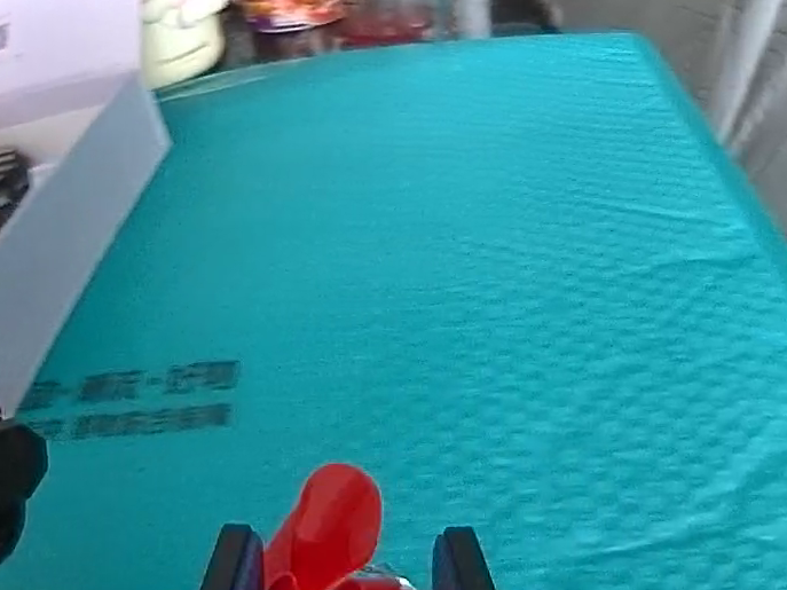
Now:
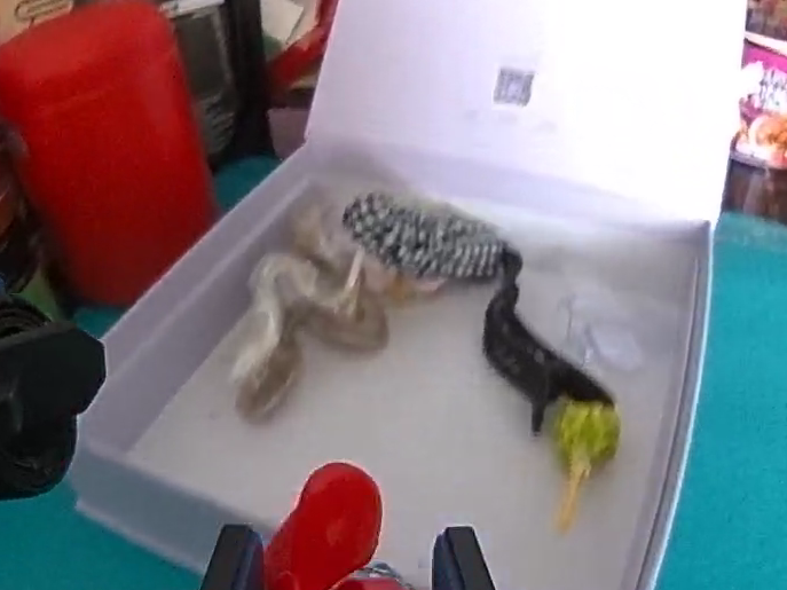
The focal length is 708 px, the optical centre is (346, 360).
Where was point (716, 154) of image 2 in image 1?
[129, 22]
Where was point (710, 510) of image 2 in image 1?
[130, 269]
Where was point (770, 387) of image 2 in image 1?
[212, 173]
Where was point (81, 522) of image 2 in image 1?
out of view
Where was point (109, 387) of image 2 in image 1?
out of view
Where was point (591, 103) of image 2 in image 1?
[43, 26]
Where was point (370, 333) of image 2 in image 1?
out of view
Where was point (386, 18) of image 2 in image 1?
out of view
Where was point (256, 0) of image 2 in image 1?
out of view
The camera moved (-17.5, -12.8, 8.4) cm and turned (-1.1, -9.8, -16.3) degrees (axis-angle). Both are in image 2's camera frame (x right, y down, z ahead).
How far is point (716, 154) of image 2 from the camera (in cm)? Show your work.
In image 1: (129, 22)
Lens distortion: too large to triangulate
Depth ≈ 28.8 cm
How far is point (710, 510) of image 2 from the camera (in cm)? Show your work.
In image 1: (130, 269)
Lens distortion: too large to triangulate
Depth ≈ 25.1 cm
